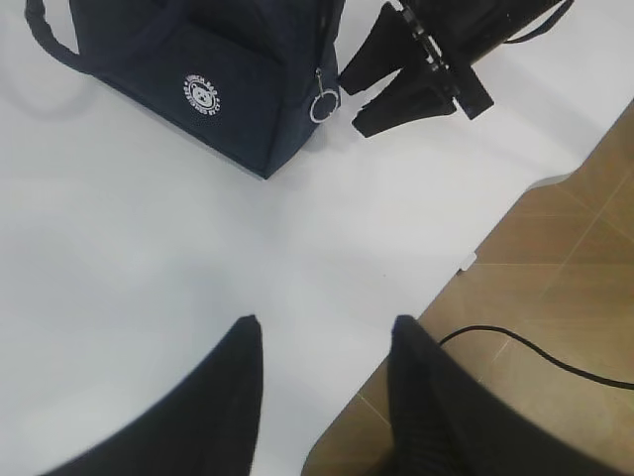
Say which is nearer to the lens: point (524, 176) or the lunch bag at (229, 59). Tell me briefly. The lunch bag at (229, 59) is closer.
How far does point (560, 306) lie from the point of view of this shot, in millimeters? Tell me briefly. It's about 1221 millimeters away.
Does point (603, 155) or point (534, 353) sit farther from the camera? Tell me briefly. That's point (603, 155).
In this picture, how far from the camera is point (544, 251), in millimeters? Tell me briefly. Its depth is about 1285 millimeters.
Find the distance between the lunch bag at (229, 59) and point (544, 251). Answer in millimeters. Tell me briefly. roughly 1180 millimeters
